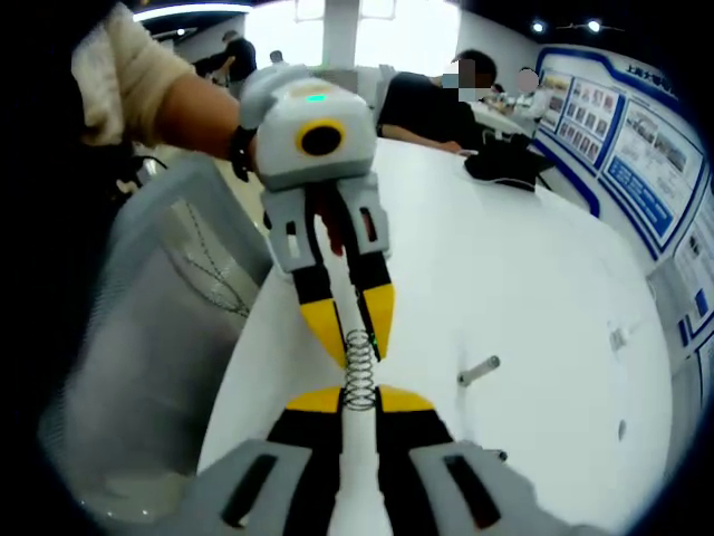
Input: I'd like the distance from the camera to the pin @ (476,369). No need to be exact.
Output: around 18 cm
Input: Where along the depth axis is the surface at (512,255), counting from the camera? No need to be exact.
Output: around 32 cm
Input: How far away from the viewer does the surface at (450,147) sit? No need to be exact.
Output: around 78 cm
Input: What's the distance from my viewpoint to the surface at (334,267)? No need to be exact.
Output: around 28 cm
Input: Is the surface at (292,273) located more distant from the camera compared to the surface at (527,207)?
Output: nope
